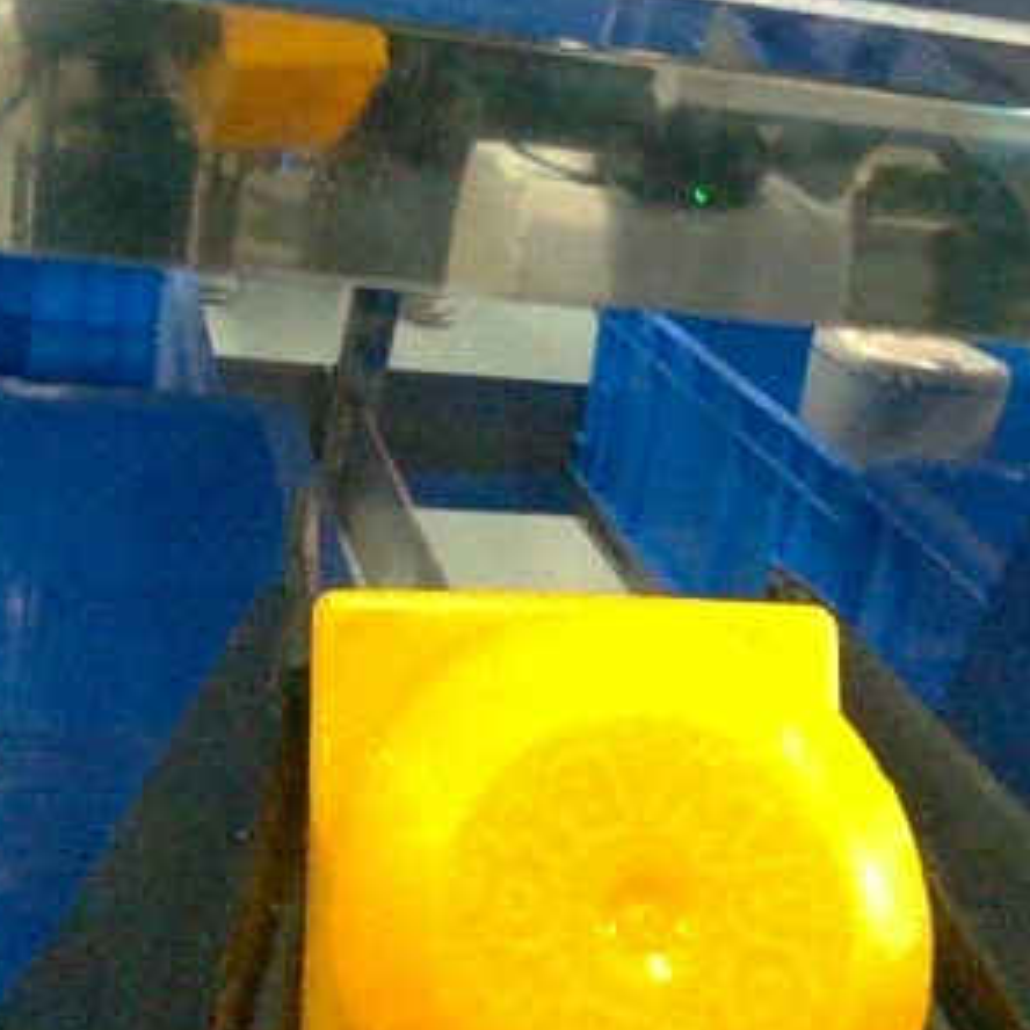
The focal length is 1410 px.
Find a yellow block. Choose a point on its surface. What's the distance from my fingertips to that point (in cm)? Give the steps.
Where the fingertips would meet: pixel (516, 638), depth ≈ 10.0 cm
Yellow block: pixel (610, 868), depth ≈ 6.5 cm
Ahead = object depth − fingertip depth = 6.5 − 10.0 = -3.5 cm
Right of the fingertips ≈ 0.1 cm
Down from the fingertips ≈ 0.3 cm
Distance = √(ahead² + right² + down²) = √((-3.5)² + 0.1² + 0.3²) = 3.5 cm
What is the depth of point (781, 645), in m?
0.076
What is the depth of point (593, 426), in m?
1.112
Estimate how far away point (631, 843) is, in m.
0.065
